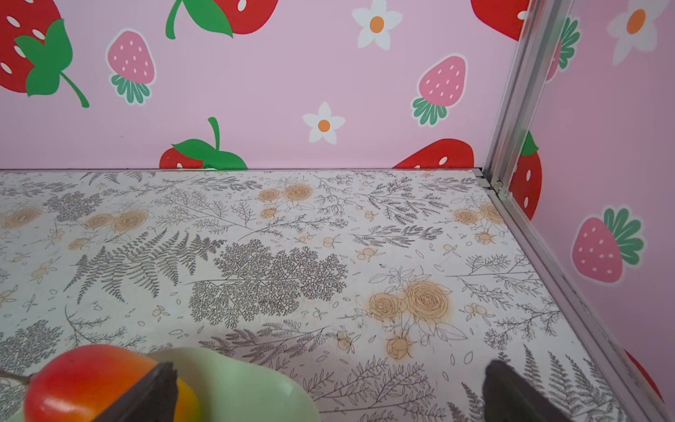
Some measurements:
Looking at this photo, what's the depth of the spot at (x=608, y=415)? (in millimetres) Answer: 227 millimetres
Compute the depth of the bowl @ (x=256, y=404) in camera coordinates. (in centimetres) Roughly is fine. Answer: 18 centimetres
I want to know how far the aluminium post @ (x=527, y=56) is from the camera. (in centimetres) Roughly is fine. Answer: 40 centimetres
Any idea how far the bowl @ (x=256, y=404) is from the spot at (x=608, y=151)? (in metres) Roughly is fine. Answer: 0.38 metres
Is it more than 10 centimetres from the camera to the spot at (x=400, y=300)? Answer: Yes
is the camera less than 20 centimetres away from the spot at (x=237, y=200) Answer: No
